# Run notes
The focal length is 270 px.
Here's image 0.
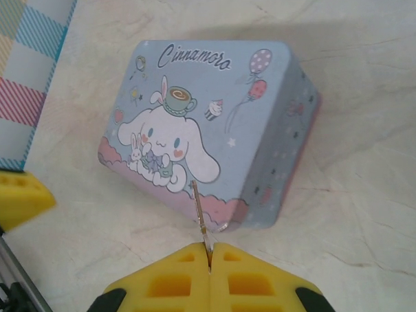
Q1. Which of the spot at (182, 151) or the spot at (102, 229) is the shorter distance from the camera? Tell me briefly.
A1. The closer one is the spot at (182, 151).

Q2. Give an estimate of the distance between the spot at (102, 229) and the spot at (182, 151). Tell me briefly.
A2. It's about 231 mm.

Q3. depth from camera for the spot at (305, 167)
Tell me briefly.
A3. It's 218 mm away.

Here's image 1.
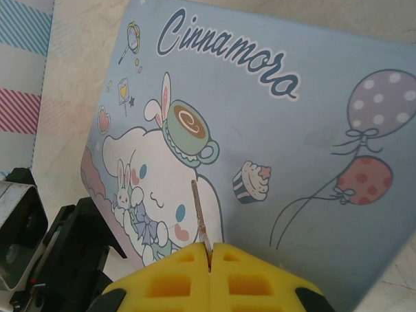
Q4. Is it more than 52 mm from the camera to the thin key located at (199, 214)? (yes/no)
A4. yes

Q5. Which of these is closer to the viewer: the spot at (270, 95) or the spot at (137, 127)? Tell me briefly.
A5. The spot at (270, 95) sits closer.

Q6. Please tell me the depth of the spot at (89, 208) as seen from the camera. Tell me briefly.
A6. Around 194 mm.

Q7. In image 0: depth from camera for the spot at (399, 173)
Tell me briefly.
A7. 179 mm or so.

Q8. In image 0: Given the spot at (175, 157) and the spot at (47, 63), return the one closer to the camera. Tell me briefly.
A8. The spot at (175, 157).

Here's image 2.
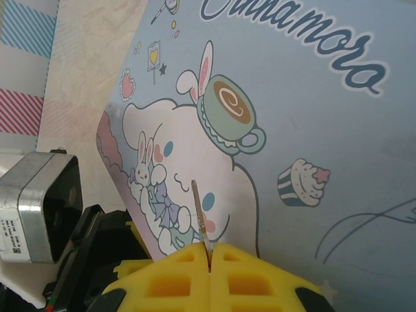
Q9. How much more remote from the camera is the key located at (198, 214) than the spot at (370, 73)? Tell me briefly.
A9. Around 33 mm deeper.

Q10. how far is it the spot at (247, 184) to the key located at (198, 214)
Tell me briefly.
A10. It comes to 23 mm.

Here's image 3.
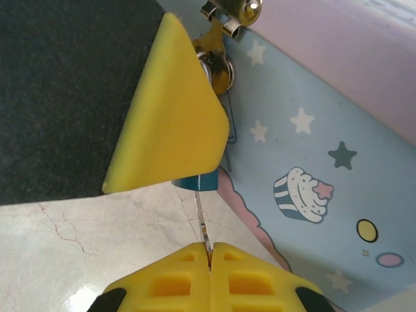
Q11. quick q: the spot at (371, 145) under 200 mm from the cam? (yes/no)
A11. yes

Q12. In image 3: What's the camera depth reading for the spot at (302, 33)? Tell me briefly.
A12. It's 67 mm away.

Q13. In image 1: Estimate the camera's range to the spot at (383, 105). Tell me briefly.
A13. It's roughly 72 mm from the lens.

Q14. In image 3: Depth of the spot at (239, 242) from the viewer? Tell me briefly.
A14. It's 168 mm away.

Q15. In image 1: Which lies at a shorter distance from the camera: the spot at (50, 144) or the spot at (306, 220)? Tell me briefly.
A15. The spot at (306, 220) is closest.

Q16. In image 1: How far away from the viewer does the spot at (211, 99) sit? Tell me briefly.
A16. Roughly 108 mm from the viewpoint.

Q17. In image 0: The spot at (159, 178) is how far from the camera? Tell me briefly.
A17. The depth is 210 mm.

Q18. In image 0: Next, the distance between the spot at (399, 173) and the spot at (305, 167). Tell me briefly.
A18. About 62 mm.

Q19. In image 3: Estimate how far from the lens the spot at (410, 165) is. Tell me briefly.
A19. Depth: 63 mm.

